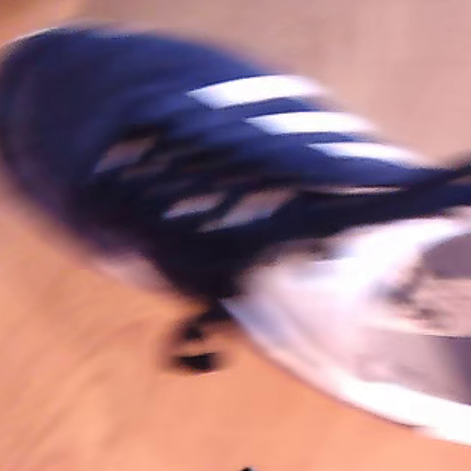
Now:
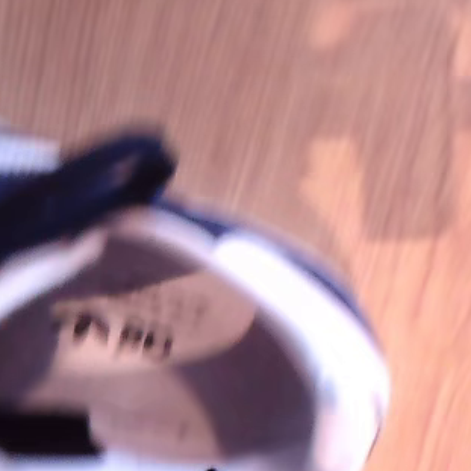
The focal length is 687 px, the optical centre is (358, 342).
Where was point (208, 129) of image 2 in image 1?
out of view
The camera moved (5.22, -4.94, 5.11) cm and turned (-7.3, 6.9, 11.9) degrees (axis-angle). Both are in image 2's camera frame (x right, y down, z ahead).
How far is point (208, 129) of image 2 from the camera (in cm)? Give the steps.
Match in image 1: out of view, so can't triangulate
Depth ≈ 23.8 cm
